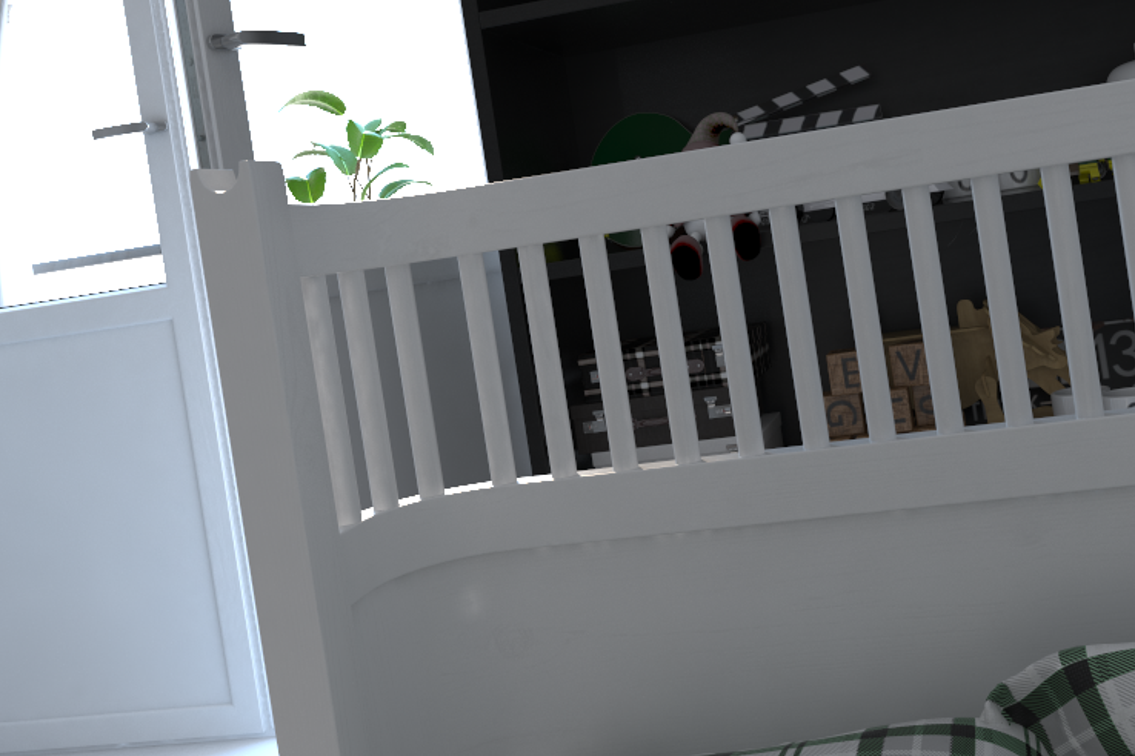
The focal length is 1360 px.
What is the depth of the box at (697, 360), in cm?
175.1
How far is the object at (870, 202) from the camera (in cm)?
162.2
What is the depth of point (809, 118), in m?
1.756
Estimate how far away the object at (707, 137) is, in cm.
153.9
